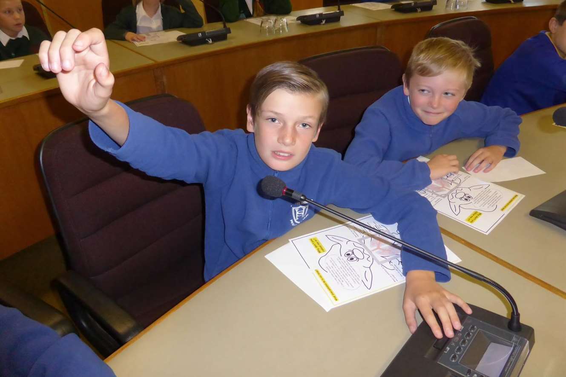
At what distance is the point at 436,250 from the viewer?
0.90 m

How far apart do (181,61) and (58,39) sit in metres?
1.63

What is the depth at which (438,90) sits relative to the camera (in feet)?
4.44

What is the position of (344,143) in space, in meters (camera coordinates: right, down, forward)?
(0.26, -0.19, 1.66)

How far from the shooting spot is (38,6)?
3.55 meters

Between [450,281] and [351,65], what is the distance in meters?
0.91

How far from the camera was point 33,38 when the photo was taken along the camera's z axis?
8.52ft

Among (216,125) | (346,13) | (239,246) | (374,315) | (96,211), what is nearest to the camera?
(374,315)

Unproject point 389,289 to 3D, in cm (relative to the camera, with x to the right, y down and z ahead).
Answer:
(23, 21, 84)

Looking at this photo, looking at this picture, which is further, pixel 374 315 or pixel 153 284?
pixel 153 284

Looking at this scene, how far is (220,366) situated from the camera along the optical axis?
0.68 m

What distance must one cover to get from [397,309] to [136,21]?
9.31 ft

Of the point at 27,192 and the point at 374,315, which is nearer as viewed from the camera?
the point at 374,315

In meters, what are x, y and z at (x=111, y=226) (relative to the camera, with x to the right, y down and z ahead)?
(-0.43, 0.10, 1.00)

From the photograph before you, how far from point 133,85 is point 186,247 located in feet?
3.87

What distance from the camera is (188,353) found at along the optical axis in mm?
704

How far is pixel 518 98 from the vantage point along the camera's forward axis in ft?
6.87

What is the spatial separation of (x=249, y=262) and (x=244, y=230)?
195 mm

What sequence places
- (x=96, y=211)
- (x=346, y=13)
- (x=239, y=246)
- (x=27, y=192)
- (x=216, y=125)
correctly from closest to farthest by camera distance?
(x=96, y=211), (x=239, y=246), (x=27, y=192), (x=216, y=125), (x=346, y=13)

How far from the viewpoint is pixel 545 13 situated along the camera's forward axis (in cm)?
307

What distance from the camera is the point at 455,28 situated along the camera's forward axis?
74.6 inches

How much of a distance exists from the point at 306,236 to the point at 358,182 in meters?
0.21

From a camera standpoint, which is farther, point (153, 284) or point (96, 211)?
point (153, 284)
